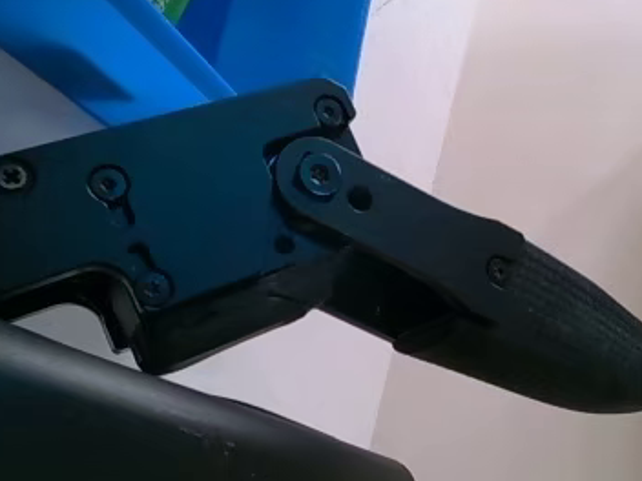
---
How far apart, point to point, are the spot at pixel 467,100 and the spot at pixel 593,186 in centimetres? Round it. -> Approximately 25 cm
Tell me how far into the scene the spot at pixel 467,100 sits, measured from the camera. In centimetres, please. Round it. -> Approximately 114 cm
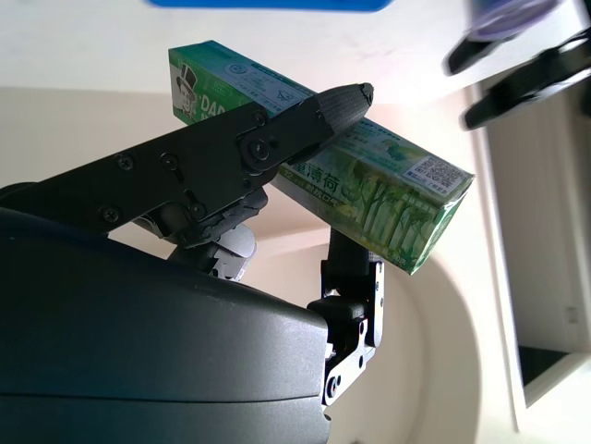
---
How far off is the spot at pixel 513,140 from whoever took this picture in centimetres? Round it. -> Approximately 120 cm
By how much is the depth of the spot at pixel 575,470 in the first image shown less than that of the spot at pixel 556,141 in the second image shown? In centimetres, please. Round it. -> 32 cm
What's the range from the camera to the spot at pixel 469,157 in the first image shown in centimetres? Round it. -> Approximately 110 cm
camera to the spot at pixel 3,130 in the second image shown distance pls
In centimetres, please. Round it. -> Approximately 49 cm
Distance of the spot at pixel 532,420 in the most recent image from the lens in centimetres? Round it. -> Approximately 113 cm
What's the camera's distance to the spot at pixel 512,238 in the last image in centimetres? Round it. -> Approximately 128 cm
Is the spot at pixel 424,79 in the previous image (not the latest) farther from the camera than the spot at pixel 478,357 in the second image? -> No
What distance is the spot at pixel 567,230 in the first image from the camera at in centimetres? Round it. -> Approximately 99 cm
